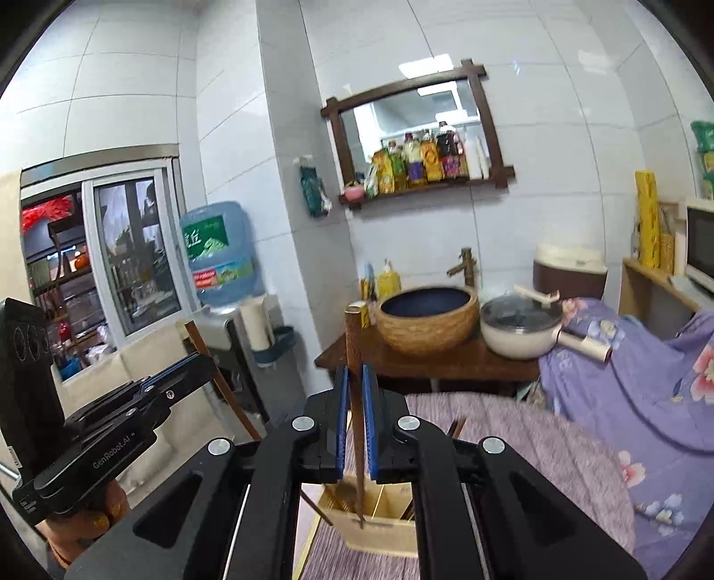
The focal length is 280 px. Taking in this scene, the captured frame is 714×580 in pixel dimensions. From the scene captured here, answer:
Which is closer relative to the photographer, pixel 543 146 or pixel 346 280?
pixel 543 146

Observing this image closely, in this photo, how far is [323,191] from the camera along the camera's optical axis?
1038 mm

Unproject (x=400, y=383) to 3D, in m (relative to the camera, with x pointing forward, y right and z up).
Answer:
(1.127, 0.188, -0.355)

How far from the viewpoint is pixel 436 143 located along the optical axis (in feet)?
2.966

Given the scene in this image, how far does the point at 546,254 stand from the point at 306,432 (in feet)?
3.204

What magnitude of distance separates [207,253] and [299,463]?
97.9 centimetres

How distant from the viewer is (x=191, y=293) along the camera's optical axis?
42.95 inches

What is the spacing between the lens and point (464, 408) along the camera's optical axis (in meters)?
0.596

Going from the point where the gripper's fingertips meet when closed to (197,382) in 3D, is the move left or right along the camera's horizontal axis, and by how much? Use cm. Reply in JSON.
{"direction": "left", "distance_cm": 10.1}

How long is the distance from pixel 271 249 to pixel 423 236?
63.5 centimetres

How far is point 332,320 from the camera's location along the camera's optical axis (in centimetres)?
115.8

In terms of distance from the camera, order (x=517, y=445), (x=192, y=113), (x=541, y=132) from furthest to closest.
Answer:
(x=192, y=113)
(x=541, y=132)
(x=517, y=445)

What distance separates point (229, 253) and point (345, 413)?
969mm

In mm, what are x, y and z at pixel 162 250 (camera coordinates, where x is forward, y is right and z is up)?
(1002, -879, 225)

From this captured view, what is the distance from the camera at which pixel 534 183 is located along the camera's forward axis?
0.850 meters

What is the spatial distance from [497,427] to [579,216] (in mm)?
905

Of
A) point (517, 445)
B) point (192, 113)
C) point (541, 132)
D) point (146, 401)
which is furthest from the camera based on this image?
point (192, 113)

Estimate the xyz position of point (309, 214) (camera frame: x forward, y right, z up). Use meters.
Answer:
(1.039, -0.189, 0.342)

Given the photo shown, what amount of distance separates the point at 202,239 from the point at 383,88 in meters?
0.966

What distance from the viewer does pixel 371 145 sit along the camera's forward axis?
1.109 m

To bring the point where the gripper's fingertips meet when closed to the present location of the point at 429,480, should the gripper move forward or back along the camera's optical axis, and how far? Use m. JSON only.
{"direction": "back", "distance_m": 0.073}

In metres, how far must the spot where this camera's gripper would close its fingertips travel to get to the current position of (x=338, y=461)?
0.062

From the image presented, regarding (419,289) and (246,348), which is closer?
(246,348)

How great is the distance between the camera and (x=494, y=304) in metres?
0.831

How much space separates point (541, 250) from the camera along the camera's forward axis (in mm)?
794

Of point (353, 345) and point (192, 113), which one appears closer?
point (353, 345)

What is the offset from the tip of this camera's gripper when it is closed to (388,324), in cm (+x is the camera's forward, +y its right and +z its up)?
(76.2, 10.0, -4.0)
